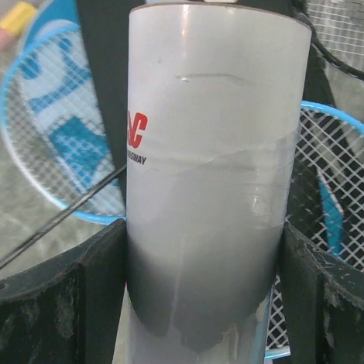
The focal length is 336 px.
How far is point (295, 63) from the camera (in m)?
0.10
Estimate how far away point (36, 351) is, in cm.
6.8
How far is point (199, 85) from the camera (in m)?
0.09
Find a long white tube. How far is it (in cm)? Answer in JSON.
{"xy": [206, 178], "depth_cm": 10.1}
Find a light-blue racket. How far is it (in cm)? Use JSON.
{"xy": [357, 210], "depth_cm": 30.9}
